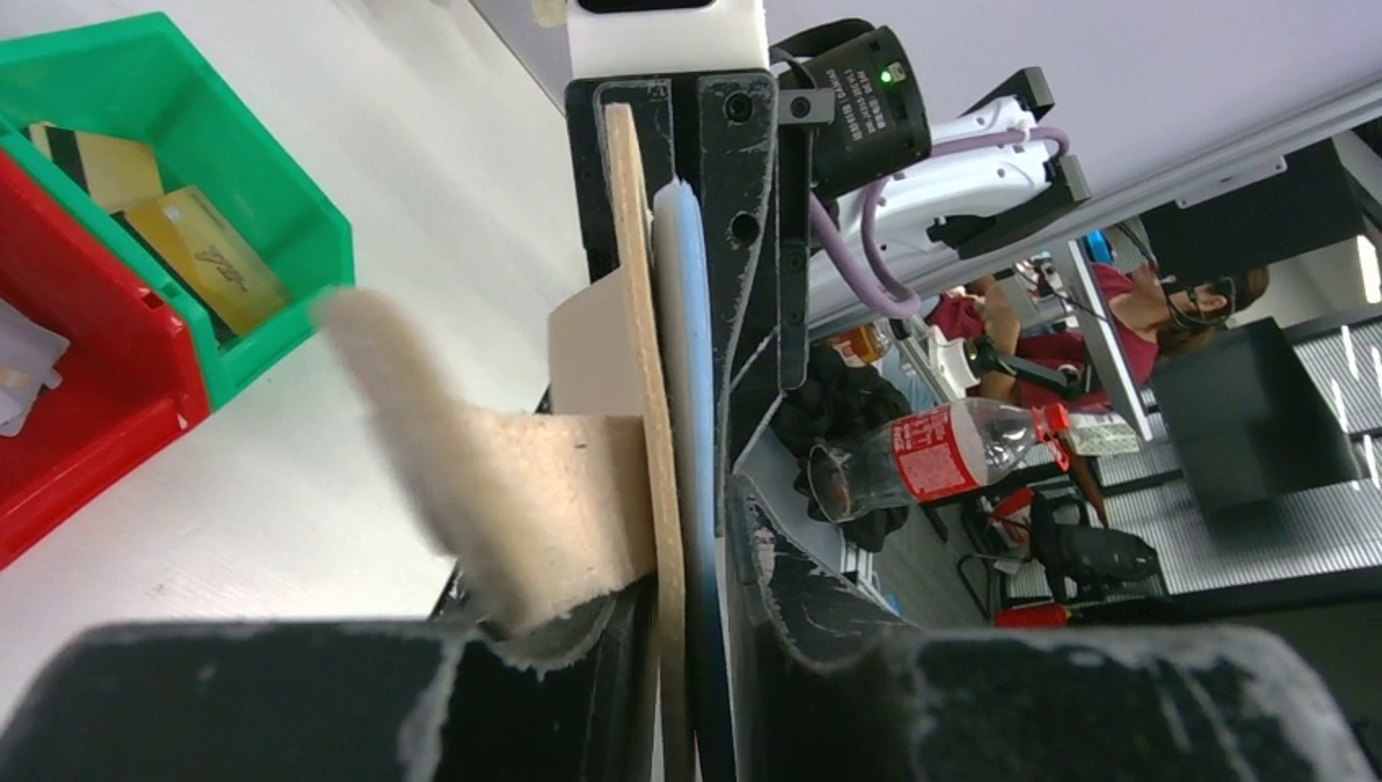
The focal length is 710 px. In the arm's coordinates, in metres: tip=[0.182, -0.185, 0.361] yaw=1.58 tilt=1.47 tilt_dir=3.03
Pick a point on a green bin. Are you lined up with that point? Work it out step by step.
Green bin: at (118, 80)
Spot straight below the gripper: (153, 669)
Gap right in the picture ≈ -0.126 m
Gap up in the picture ≈ 0.282 m
Picture right, in the arm's axes = (cos(yaw), sin(yaw)) = (cos(1.58), sin(1.58)) = (-0.009, 1.000)
Picture up, in the arm's axes = (-sin(yaw), cos(yaw)) = (-1.000, -0.009)
Move = gap right · picture right + gap up · picture up = -0.126 · (-0.009, 1.000) + 0.282 · (-1.000, -0.009) = (-0.281, -0.129) m
Target = tip + move = (0.182, -0.185) + (-0.281, -0.129) = (-0.099, -0.314) m
Length of the move = √((-0.281)² + (-0.129)²) = 0.309 m
Lined up (within 0.02 m)? 0.309 ≥ 0.02, so no
